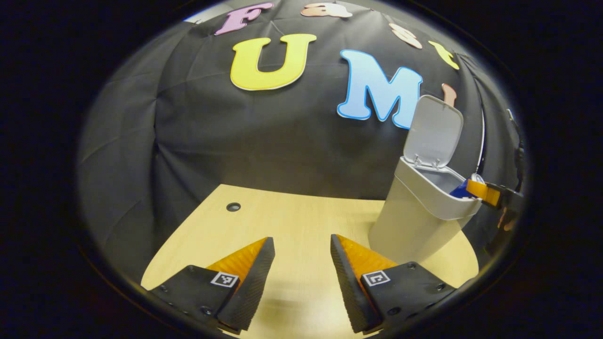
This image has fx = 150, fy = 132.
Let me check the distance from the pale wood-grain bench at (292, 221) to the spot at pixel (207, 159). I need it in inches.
approx. 19.3 inches

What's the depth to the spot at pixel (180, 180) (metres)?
approx. 0.655 metres

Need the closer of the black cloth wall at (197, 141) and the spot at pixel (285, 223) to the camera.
the spot at pixel (285, 223)

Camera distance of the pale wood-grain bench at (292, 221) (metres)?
approx. 0.484 metres

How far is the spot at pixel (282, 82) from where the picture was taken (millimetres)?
approx. 437 millimetres

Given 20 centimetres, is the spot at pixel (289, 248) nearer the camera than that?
no

